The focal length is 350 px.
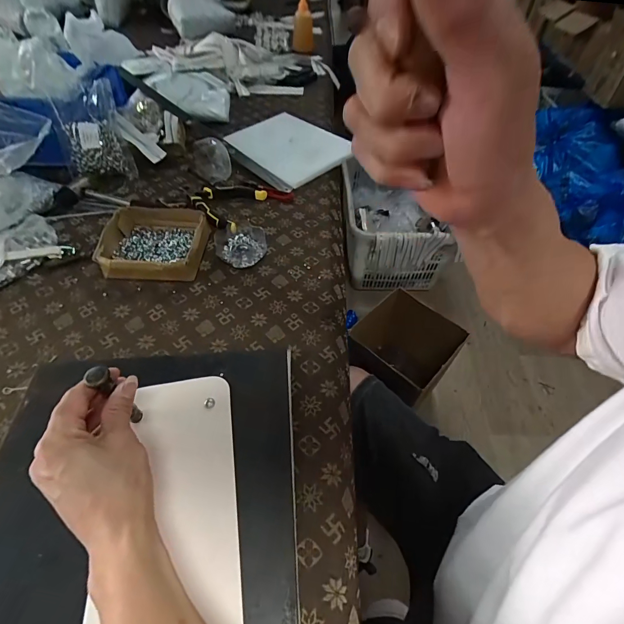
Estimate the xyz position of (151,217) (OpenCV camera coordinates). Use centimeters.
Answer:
(-25.8, -15.3, 56.1)

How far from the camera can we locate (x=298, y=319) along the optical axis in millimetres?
470

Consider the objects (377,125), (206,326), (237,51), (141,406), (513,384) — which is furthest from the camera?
(513,384)

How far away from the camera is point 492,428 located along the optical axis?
1184mm

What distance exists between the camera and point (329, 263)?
54.2 cm

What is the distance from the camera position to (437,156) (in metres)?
0.179

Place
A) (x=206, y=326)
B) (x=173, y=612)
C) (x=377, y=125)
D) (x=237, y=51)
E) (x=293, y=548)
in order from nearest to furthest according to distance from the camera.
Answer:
(x=377, y=125), (x=173, y=612), (x=293, y=548), (x=206, y=326), (x=237, y=51)

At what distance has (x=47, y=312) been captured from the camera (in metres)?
0.463

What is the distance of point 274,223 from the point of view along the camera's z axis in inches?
23.54

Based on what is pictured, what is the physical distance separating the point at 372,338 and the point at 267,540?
0.726 metres

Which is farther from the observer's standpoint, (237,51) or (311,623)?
(237,51)

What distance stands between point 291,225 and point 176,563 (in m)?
0.473

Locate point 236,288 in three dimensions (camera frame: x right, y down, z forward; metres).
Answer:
(-0.109, -0.034, 0.501)

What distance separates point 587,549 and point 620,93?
7.678ft

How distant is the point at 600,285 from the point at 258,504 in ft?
1.162

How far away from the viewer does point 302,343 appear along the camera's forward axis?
44.9 cm

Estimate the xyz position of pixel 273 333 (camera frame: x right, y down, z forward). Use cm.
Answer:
(-5.0, 2.8, 45.7)

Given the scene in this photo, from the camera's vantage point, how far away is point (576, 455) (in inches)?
10.40

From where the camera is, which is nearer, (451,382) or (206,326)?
(206,326)

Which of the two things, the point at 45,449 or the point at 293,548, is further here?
the point at 293,548

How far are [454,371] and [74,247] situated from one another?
1.182 metres

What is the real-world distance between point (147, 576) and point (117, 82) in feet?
2.884

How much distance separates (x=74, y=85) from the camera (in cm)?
58.1
